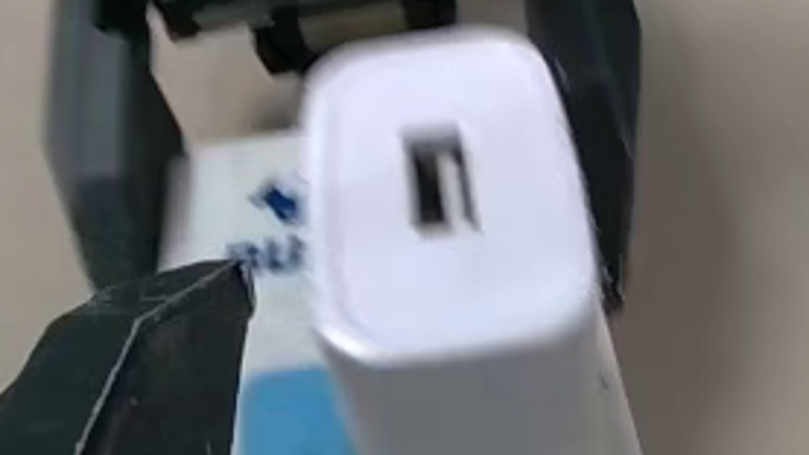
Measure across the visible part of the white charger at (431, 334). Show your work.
Actual size ≈ 2.0 cm
Opposite edges: (321, 344), (598, 319)
Size in the image = √((598 - 321)² + (344 - 319)²) = 278 px
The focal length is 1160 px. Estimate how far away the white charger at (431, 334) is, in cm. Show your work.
Depth = focal length · actual size / size in the image = 1160 · 2.0 / 278 = 8.3 cm
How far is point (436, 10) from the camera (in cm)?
19.2
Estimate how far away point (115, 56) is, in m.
0.160
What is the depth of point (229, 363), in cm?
10.4
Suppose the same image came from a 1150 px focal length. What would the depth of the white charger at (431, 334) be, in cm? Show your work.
Depth = focal length · actual size / size in the image = 1150 · 2.0 / 278 = 8.3 cm
